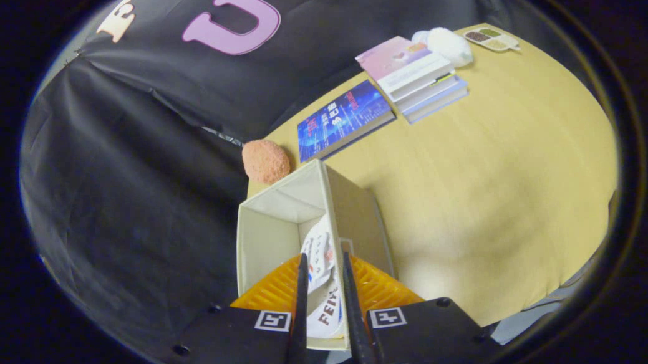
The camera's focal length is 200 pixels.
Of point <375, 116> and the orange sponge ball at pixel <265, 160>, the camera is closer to point <375, 116>.
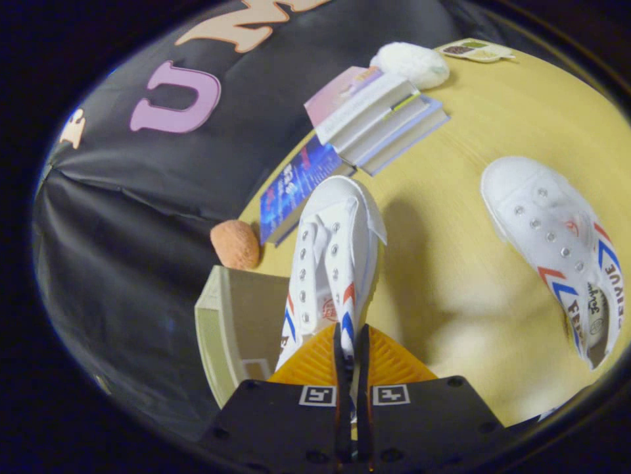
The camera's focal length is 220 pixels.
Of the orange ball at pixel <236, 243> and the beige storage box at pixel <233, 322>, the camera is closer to the beige storage box.
